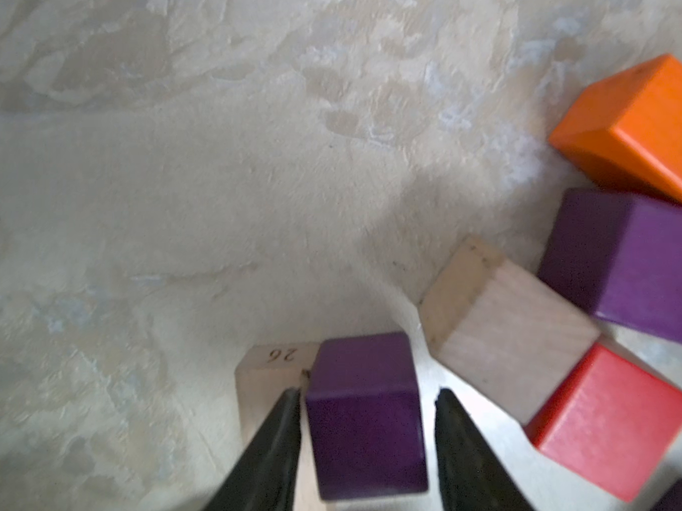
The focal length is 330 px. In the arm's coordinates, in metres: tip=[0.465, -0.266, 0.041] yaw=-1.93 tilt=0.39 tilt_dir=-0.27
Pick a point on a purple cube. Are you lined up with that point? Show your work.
Purple cube: pixel (365, 416)
Where the gripper would land: (369, 402)
Gap right in the picture: about 0.000 m
Gap up in the picture: about 0.004 m
Picture right, in the arm's axes = (cos(yaw), sin(yaw)) = (cos(-1.93), sin(-1.93)) = (-0.352, -0.936)
Picture up, in the arm's axes = (-sin(yaw), cos(yaw)) = (0.936, -0.352)
Move = gap right * picture right + gap up * picture up = 0.000 * (-0.352, -0.936) + 0.004 * (0.936, -0.352) = (0.004, -0.001) m
Target = tip + move = (0.465, -0.266) + (0.004, -0.001) = (0.469, -0.267) m
Distance to move = sqrt(0.004^2 + (-0.001)^2) = 0.004 m
Lined up (within 0.02 m)? 0.004 < 0.02, so yes
